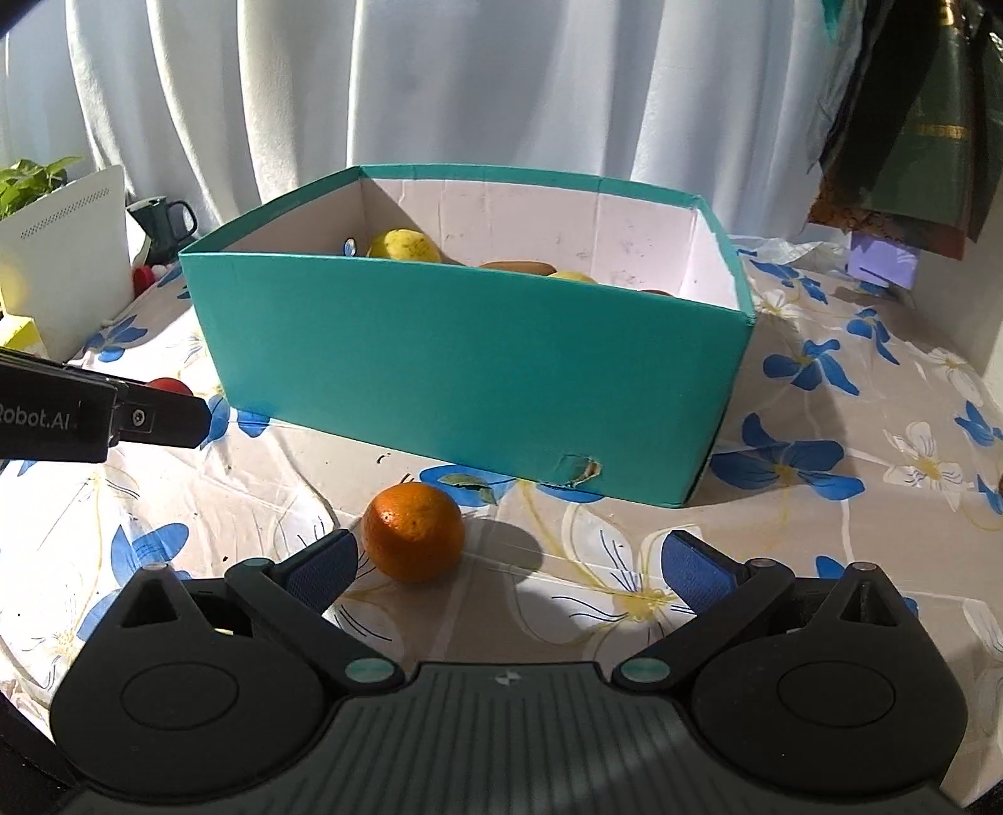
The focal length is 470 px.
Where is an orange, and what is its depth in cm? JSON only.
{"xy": [412, 525], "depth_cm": 16.7}
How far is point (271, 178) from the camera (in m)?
0.481
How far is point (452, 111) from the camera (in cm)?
45.0
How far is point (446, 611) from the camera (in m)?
0.180
